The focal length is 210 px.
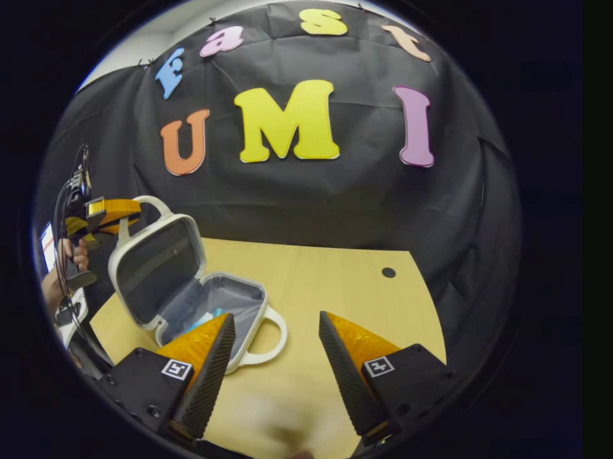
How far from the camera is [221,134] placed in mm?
726

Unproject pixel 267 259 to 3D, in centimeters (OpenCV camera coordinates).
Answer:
(-14.5, 12.4, 76.8)

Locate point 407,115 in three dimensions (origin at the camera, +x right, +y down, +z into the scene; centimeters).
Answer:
(37.6, -46.0, 57.8)

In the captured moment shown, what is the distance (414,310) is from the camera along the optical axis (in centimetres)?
50.8

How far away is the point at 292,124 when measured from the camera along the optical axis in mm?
664

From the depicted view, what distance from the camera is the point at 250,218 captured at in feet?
2.80

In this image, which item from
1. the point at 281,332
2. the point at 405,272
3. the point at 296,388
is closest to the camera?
the point at 296,388

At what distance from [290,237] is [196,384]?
812 mm

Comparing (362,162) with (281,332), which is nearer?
(281,332)

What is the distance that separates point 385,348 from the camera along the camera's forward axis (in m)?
0.10

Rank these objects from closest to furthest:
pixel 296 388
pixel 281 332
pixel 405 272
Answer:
pixel 296 388 < pixel 281 332 < pixel 405 272

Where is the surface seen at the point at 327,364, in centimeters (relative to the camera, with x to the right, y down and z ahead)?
(6.2, 33.0, 36.9)

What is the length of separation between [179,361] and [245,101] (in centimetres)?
86.7

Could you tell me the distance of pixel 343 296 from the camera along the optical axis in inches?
22.92

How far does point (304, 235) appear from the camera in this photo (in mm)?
854

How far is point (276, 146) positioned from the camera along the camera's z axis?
71.1cm

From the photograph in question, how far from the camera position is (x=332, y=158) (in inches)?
27.59

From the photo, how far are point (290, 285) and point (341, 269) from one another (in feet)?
0.62

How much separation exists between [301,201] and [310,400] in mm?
715

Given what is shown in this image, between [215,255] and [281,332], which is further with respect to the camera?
[215,255]

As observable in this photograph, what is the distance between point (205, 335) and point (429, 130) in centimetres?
86.2

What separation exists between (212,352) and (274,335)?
1.396 ft

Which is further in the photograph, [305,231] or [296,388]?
[305,231]
